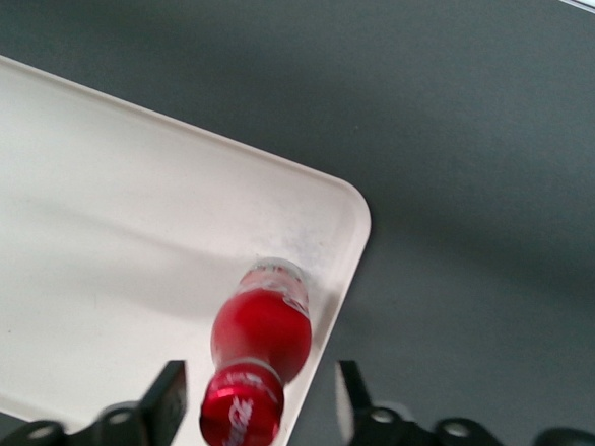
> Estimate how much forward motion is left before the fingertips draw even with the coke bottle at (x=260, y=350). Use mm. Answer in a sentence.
In the gripper's forward direction, the gap from the tips to the coke bottle at (x=260, y=350) measures 13 mm.
